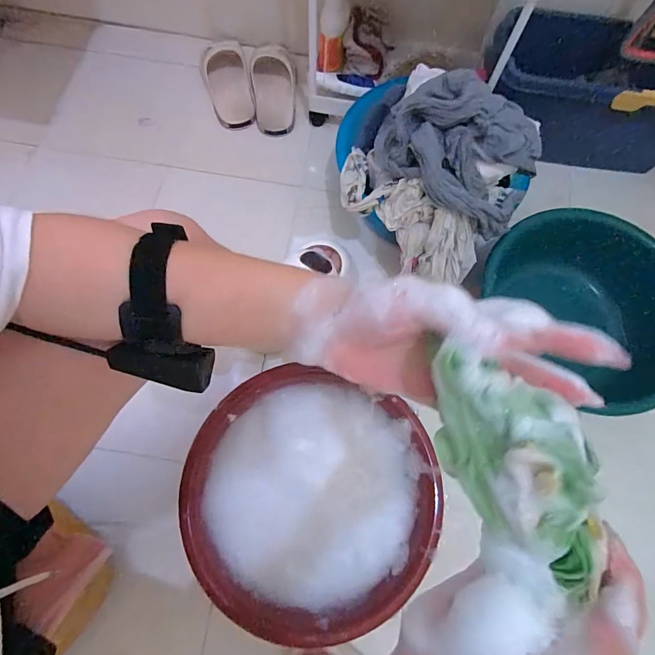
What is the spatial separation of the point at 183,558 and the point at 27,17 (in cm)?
127.3

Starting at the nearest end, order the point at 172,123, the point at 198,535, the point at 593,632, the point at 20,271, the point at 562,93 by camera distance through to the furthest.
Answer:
the point at 593,632
the point at 20,271
the point at 198,535
the point at 562,93
the point at 172,123

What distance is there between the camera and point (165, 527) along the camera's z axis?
62.5 cm

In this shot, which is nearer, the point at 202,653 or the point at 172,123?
the point at 202,653

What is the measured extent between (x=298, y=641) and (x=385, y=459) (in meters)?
0.25

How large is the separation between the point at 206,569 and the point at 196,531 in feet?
0.17

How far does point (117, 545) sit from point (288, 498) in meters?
0.29

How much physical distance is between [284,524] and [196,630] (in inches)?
8.35

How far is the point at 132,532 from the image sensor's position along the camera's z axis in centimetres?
61.2

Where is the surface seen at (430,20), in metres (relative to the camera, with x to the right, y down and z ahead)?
(0.217, -0.648, 0.812)

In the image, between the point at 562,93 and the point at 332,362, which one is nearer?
the point at 332,362

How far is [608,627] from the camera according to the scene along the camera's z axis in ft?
0.51

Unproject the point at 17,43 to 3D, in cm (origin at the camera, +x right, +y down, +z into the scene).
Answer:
(-76.8, -70.4, 95.7)

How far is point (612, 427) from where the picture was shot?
93.3cm

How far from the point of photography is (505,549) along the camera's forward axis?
193 mm

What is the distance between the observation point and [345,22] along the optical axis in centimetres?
83.3

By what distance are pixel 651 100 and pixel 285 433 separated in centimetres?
87.2

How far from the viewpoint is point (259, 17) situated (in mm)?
947

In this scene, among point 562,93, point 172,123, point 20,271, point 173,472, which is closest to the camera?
point 20,271

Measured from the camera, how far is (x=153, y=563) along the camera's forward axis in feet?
1.98

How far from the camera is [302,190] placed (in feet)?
2.79

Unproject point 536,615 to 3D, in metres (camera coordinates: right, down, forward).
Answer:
(0.093, 0.129, 0.168)

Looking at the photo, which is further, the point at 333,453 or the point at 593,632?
the point at 333,453
